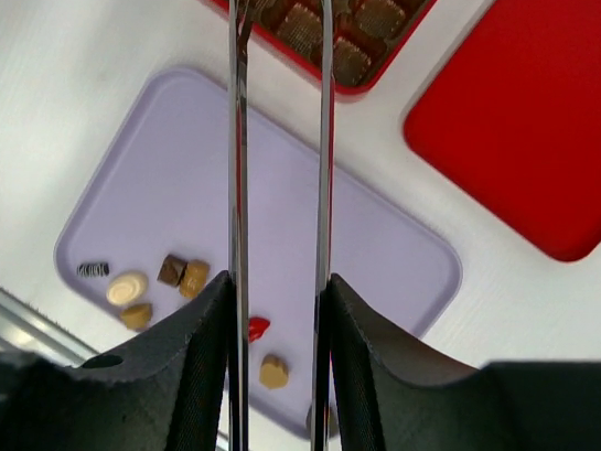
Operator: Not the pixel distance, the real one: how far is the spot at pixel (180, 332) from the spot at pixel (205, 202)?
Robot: about 28 centimetres
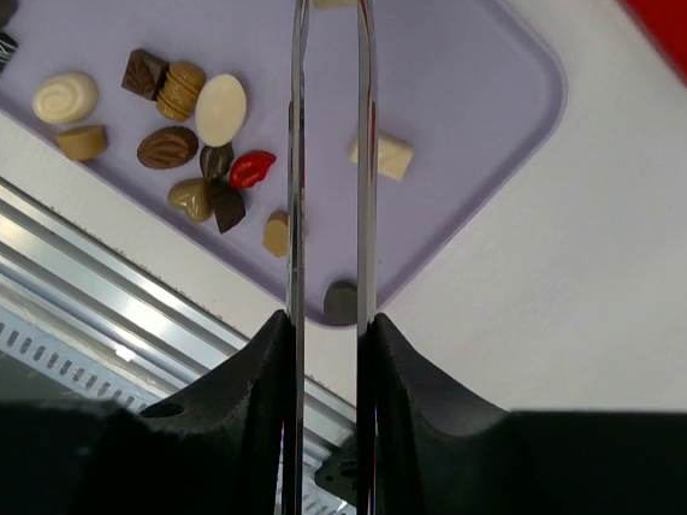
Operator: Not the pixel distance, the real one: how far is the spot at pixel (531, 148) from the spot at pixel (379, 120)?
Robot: about 9 centimetres
